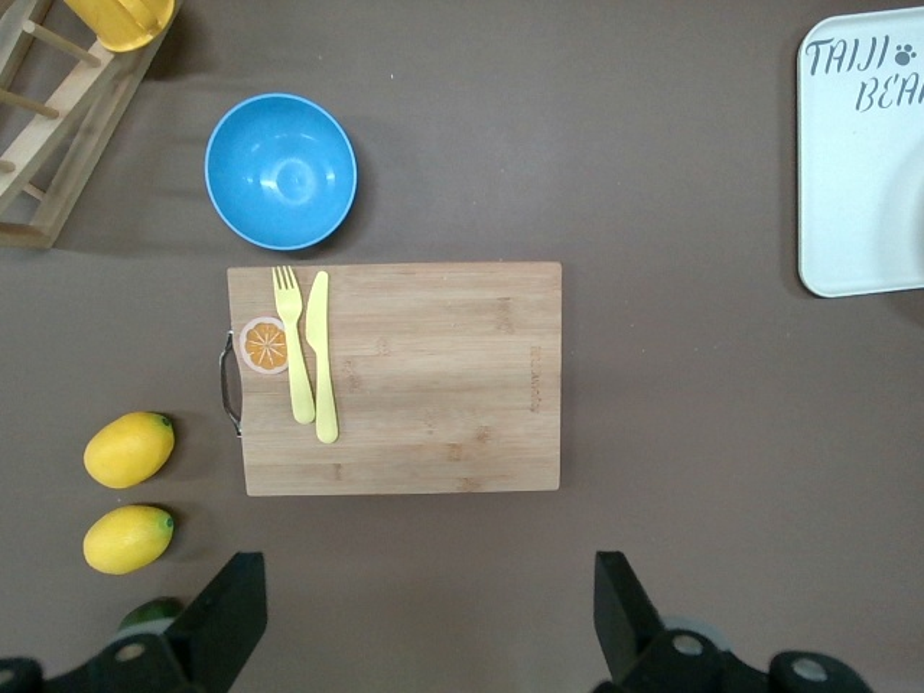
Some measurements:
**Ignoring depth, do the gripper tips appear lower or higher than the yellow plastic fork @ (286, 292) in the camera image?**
The gripper tips are lower in the camera image.

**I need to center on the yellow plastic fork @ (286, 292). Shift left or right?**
The answer is left.

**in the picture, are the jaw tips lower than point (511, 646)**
No.

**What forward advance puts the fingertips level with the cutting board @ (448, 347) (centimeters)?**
40.0 cm.

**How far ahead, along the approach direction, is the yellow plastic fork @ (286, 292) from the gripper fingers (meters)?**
About 0.388 m.

